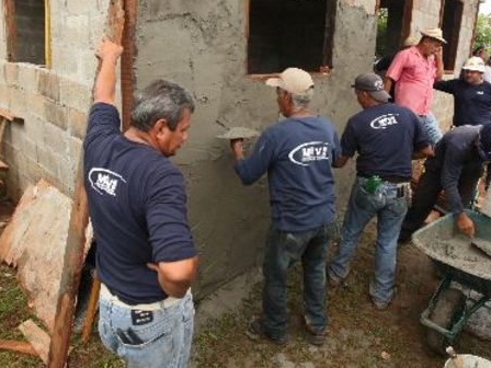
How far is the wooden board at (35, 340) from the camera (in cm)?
331.1
